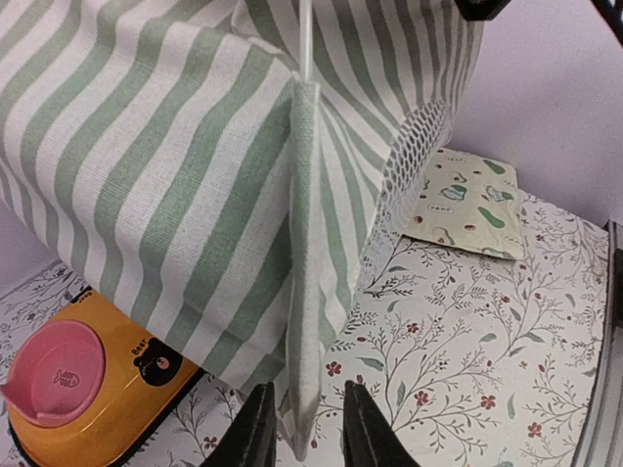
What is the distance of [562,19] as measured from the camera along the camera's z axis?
15.77 inches

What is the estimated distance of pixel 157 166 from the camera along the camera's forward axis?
8.8 centimetres

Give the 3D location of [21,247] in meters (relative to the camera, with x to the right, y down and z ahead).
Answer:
(-0.480, 0.025, 0.406)

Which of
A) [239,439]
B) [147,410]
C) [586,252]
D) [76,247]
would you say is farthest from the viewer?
[586,252]

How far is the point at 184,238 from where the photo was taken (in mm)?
90

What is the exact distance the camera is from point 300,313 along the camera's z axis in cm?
8.3

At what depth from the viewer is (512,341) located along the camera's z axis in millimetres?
334

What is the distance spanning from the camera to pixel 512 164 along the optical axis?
63.4 cm

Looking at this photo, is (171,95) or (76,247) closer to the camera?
(171,95)

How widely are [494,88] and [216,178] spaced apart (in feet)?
2.27

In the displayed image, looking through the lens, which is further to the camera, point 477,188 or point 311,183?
point 477,188

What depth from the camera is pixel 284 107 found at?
9.1 centimetres

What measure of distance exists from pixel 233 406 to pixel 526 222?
543 millimetres

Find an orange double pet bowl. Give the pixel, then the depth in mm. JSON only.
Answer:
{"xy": [146, 390], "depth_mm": 271}

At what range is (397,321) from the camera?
371 millimetres

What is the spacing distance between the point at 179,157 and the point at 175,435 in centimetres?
29.2

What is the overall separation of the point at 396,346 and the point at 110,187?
1.084 ft

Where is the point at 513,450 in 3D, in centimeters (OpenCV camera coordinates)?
(19.6, 21.1, 23.5)
